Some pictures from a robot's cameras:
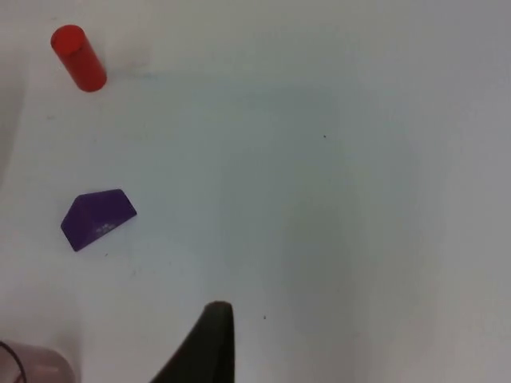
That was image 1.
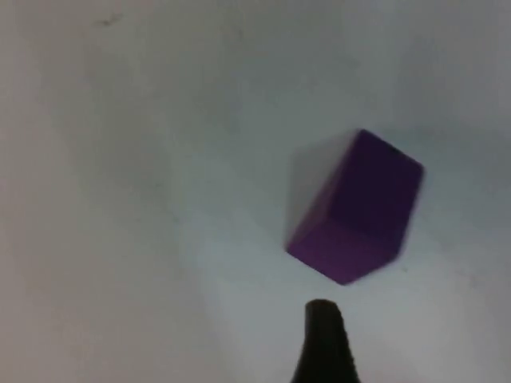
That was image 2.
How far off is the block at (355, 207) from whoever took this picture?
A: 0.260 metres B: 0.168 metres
B: 0.168 metres
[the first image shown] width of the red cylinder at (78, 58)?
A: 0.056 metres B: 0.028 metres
B: 0.028 metres
